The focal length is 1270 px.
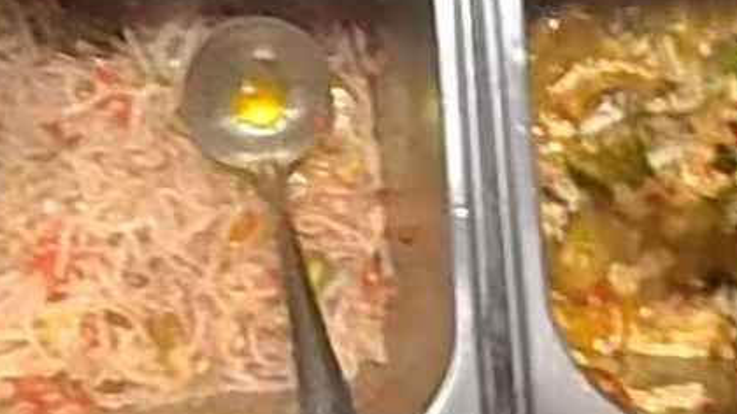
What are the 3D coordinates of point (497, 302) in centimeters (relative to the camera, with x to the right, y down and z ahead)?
(4.6, 3.4, 47.2)

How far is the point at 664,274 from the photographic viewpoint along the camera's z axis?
0.61 metres

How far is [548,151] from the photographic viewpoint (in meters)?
0.59

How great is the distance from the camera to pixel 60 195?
1.866 feet

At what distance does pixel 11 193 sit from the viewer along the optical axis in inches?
21.87

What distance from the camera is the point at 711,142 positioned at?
51.7cm

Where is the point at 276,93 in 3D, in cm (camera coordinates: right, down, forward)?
(-4.4, -5.3, 59.5)

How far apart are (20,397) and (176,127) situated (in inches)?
5.53

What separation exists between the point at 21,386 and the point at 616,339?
0.27m

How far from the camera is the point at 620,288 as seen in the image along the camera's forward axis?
1.974ft

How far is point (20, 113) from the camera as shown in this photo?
22.36 inches

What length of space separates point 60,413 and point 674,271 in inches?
11.31

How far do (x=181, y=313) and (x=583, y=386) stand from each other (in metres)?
0.19

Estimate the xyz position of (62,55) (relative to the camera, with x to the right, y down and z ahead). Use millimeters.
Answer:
(-143, -71, 582)

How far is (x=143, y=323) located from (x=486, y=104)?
19.4 centimetres

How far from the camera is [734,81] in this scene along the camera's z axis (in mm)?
511

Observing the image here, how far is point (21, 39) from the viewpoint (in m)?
0.57

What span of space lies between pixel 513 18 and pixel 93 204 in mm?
214
